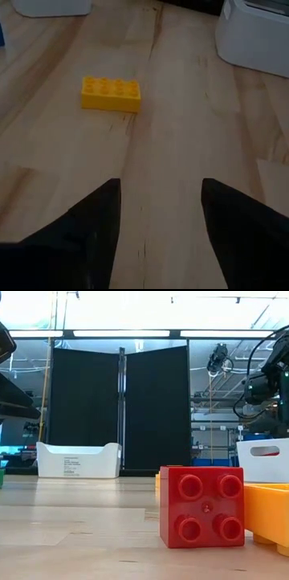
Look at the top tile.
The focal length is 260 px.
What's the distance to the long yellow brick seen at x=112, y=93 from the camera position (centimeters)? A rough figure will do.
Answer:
about 28cm
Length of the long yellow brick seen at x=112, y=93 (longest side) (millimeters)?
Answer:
about 64mm
